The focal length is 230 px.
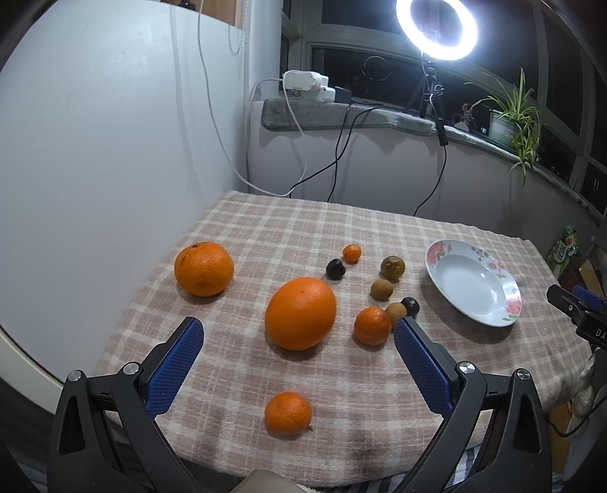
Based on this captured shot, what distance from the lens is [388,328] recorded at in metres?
0.207

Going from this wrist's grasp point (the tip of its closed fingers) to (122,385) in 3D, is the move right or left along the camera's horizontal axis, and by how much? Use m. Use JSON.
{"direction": "left", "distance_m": 0.059}

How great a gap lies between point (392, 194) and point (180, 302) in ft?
1.834

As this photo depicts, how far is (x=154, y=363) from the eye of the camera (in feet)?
0.220

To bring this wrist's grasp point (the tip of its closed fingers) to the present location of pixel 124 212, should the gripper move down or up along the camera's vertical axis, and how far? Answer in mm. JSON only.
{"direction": "up", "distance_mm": 83}

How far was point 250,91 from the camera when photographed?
48.3cm

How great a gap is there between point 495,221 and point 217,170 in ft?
2.653

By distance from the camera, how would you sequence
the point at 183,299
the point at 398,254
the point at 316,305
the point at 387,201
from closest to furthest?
the point at 316,305, the point at 183,299, the point at 398,254, the point at 387,201

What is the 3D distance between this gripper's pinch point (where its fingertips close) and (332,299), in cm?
9.1

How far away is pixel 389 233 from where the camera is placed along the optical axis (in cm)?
39.2

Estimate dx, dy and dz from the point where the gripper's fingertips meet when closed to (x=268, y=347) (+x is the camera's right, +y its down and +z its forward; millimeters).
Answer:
(-30, 60, 87)

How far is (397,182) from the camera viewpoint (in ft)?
1.838

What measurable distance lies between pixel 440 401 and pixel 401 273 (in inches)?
9.91

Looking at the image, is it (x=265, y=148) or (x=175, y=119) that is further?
(x=265, y=148)

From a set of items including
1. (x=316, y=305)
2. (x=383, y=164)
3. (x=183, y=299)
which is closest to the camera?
(x=316, y=305)

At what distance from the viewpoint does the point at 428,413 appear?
0.155 meters

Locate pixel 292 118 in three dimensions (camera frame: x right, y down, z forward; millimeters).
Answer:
(-16, -321, 497)

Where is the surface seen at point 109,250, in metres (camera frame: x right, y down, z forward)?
(-0.221, -0.002, 0.205)

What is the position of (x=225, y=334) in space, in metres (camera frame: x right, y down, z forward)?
(-0.077, 0.086, 0.225)

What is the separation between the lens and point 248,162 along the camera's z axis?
59.8cm

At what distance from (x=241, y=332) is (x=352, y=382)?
122 millimetres

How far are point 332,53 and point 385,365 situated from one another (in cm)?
138.1

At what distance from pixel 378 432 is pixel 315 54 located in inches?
57.26

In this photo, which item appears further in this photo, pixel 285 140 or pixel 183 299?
pixel 285 140

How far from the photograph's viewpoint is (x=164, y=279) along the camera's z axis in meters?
0.281

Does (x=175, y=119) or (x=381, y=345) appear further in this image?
(x=175, y=119)

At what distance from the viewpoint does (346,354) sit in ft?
0.704
